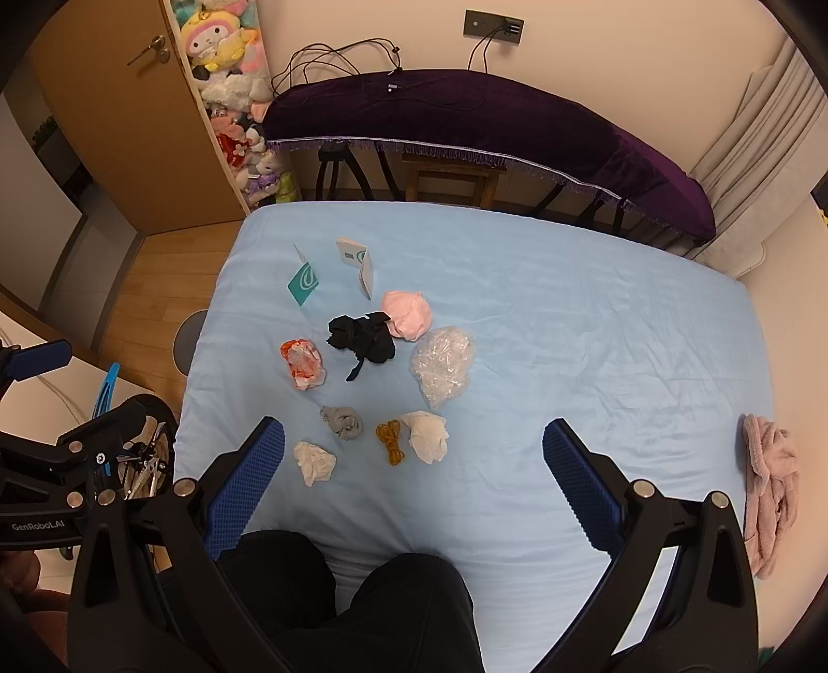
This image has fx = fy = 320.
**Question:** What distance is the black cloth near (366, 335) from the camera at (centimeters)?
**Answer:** 49.4 cm.

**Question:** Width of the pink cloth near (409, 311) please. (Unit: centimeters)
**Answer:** 7.7 cm.

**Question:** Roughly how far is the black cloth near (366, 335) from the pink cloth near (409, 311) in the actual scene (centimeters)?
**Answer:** 8.8 cm.

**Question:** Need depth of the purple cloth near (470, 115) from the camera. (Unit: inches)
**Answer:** 26.3 in.

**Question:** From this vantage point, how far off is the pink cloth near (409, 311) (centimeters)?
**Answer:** 53.7 cm.

